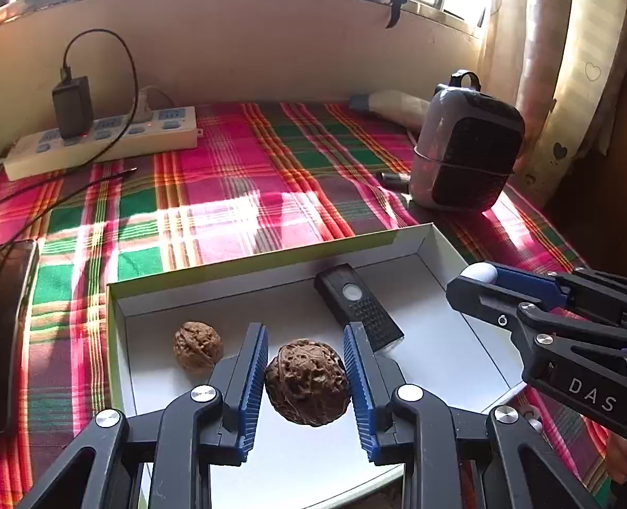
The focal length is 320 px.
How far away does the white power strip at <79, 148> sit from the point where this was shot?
Around 274 mm.
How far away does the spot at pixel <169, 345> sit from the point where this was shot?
Around 176 mm.
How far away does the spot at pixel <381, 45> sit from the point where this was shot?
Around 455 mm.
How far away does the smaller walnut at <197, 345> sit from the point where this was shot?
Around 158 mm.
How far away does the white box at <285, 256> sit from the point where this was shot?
Around 205 mm.
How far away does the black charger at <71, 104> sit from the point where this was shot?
Around 252 mm.
